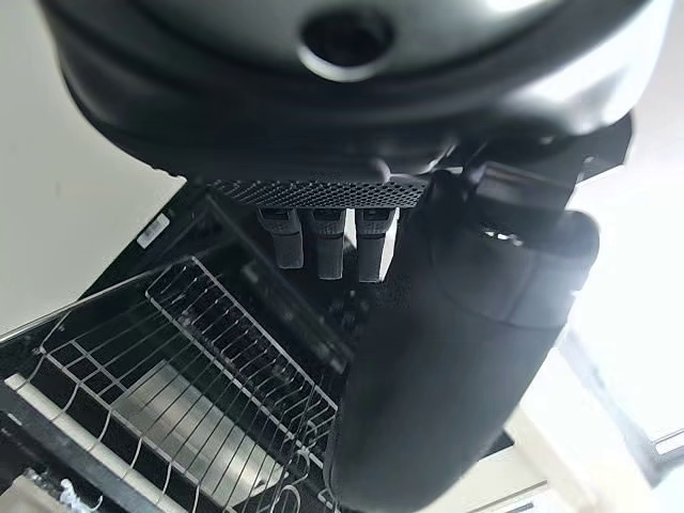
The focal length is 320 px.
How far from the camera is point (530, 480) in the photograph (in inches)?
21.03

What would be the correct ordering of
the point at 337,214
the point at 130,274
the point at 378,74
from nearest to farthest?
1. the point at 378,74
2. the point at 337,214
3. the point at 130,274

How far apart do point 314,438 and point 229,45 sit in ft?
1.99

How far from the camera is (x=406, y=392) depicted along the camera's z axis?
0.255 feet

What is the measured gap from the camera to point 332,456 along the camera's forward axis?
0.325 ft

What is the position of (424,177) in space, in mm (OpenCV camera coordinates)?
(17, -23, 82)

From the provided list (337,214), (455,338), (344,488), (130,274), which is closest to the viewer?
(455,338)

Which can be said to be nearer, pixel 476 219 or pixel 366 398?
pixel 476 219

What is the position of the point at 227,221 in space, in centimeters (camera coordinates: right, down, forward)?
(-16.6, -6.1, 41.4)

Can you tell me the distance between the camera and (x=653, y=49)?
0.04 metres

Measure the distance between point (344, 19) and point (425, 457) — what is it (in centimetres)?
9.2

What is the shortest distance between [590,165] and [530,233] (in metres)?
0.02

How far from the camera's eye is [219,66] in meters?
0.05

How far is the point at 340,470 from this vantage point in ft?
0.31

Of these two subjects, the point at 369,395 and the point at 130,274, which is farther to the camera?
the point at 130,274

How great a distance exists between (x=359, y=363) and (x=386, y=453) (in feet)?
0.08

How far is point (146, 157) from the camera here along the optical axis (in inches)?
2.42

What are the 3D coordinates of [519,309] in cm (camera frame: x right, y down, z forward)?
(3.2, 0.8, 6.3)

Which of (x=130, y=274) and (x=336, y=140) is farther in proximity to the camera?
(x=130, y=274)

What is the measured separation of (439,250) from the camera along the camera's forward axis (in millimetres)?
64

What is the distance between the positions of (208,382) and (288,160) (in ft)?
1.88

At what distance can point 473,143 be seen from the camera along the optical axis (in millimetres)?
56
